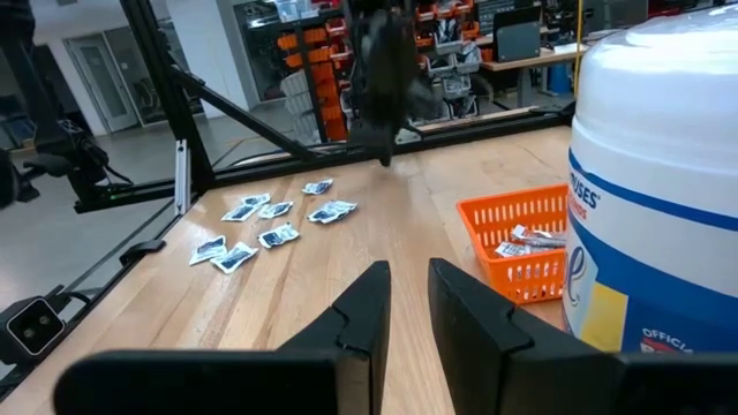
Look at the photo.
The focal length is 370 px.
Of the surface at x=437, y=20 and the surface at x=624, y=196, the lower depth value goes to the surface at x=624, y=196.
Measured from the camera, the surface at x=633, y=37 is 11.5 centimetres away.
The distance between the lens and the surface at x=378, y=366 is 6.8 centimetres.
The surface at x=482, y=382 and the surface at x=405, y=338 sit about 24.9 centimetres from each other.
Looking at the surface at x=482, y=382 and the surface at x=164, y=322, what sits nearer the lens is the surface at x=482, y=382.
